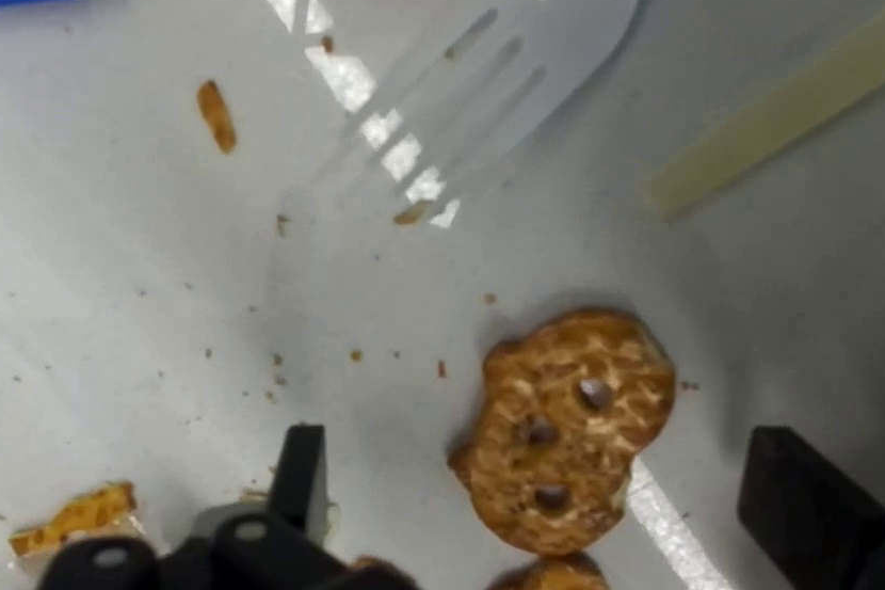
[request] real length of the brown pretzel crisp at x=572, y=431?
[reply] 0.059m
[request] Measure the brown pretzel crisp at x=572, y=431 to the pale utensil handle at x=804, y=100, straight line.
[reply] 0.076m
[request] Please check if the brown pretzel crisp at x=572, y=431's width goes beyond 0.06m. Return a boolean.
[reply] False
